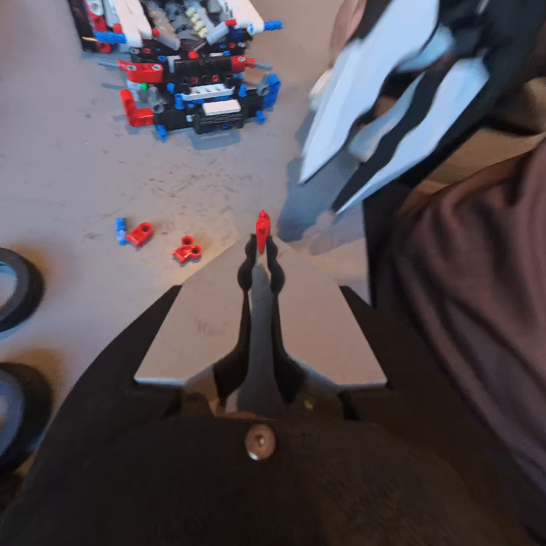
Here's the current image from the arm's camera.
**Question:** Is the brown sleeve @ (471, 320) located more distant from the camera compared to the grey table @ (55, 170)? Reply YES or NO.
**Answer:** YES.

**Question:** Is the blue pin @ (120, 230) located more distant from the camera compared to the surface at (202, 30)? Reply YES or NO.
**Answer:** NO.

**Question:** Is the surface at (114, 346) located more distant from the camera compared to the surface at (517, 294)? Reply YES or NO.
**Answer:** NO.

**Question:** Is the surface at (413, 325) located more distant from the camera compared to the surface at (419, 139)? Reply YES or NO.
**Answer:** YES.

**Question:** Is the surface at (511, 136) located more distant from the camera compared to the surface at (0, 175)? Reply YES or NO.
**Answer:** YES.

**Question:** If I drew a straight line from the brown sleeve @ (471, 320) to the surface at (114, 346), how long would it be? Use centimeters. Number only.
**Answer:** 22.0

